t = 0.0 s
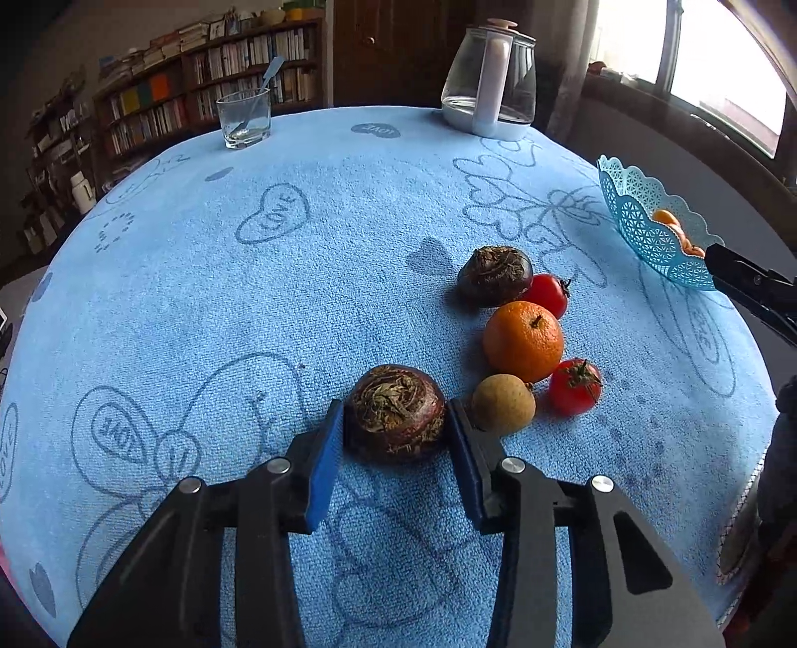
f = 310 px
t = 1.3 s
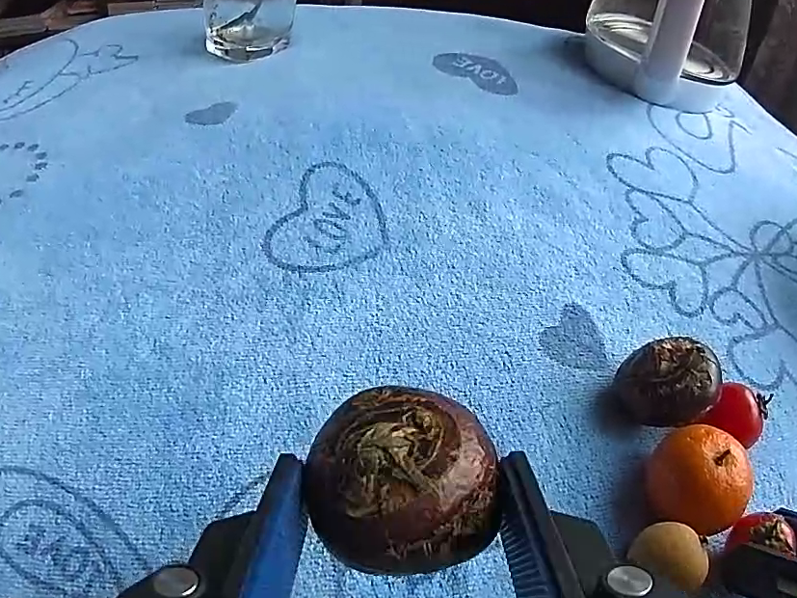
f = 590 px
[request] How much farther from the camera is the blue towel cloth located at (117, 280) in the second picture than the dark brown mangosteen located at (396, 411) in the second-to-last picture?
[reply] 0.125m.
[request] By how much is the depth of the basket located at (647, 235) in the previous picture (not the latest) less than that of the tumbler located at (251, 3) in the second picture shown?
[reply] 0.206m.
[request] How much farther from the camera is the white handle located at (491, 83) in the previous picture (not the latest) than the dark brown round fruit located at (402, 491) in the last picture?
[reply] 0.176m.
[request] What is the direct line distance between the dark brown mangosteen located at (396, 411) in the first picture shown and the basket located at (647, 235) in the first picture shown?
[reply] Around 0.251m.
